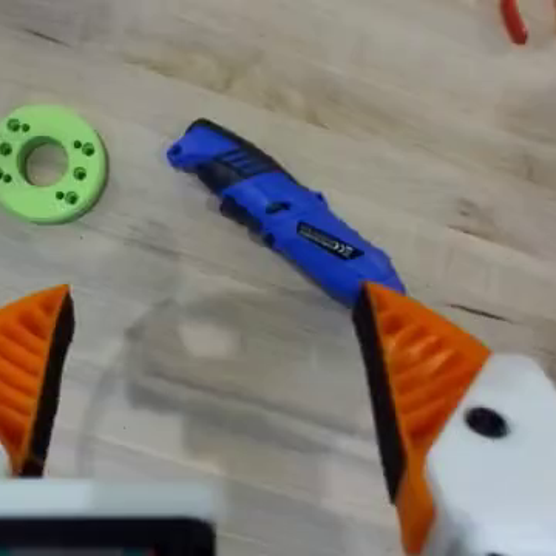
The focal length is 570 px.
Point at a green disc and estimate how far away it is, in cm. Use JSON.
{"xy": [40, 124], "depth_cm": 41.7}
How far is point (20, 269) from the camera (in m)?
0.429
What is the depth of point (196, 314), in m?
0.435
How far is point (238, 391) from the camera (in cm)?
43.3
